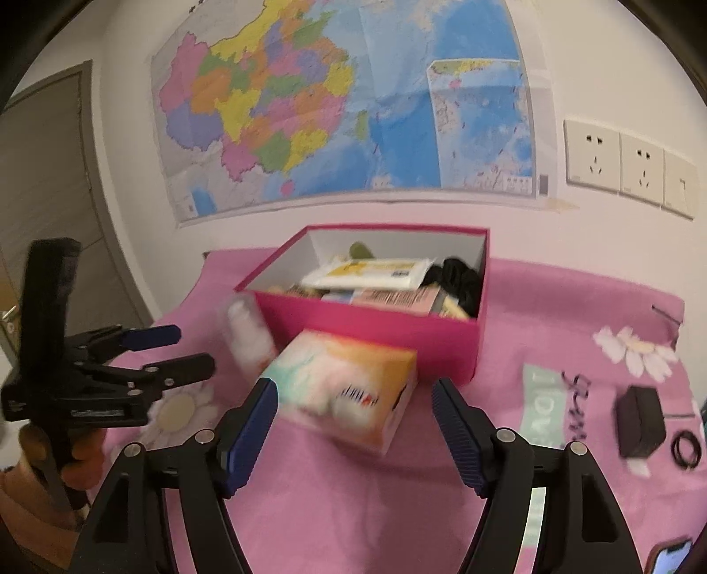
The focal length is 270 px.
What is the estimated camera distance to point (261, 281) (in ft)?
1.149

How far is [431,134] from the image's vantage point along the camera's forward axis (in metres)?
0.296

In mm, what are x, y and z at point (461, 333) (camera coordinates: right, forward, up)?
(83, 203, -18)

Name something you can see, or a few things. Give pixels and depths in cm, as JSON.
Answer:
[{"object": "white-and-yellow wipes packet", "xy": [367, 272], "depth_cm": 27.3}, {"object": "pastel tissue pack", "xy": [345, 389], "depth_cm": 20.9}]

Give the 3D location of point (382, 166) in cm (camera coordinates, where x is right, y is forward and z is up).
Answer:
(3.8, 35.3, 20.7)

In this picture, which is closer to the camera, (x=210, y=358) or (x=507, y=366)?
(x=210, y=358)

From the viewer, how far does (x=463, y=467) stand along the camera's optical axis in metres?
0.071

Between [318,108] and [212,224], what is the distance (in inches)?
16.62

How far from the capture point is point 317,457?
0.703 feet

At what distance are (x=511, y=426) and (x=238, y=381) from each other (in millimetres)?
304

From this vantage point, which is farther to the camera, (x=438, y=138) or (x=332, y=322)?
(x=438, y=138)

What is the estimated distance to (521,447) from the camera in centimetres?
6.2

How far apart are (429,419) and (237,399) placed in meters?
0.211

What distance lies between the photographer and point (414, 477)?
185 mm

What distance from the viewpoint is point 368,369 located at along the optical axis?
8.80 inches

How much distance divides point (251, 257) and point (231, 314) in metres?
0.360

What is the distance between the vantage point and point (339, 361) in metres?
0.235

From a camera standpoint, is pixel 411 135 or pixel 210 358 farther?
pixel 411 135
